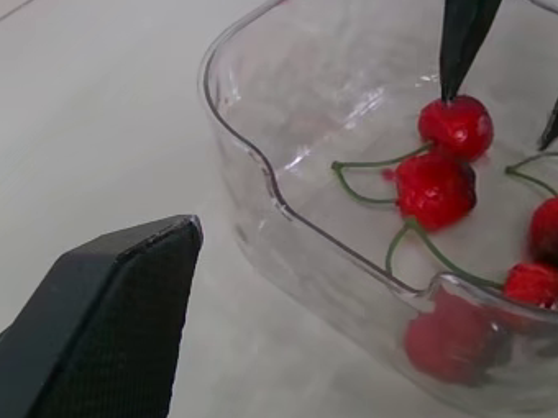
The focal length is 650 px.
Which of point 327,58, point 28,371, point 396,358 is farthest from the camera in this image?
point 327,58

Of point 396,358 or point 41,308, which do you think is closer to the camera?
point 41,308

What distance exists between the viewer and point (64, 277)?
7.5cm

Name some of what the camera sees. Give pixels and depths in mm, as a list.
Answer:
- cherries [432,189]: 234 mm
- cherry [457,123]: 248 mm

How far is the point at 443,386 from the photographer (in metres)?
0.20

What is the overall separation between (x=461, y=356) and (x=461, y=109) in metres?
0.11

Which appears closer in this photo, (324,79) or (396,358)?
(396,358)

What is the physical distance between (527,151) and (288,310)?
0.418ft

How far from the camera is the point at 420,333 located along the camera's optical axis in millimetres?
190

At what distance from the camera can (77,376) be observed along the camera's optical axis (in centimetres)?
6.5

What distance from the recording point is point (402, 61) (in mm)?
293

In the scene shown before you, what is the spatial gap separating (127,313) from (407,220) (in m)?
0.18

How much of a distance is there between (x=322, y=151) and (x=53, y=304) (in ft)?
0.69

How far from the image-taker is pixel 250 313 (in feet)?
0.74

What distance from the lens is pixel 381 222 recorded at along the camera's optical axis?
248 millimetres

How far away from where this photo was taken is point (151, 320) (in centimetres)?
8.2

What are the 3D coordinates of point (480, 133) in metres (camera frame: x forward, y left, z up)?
(0.249, -0.080, 0.030)

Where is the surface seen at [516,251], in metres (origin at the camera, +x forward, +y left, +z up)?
(0.236, -0.090, -0.016)
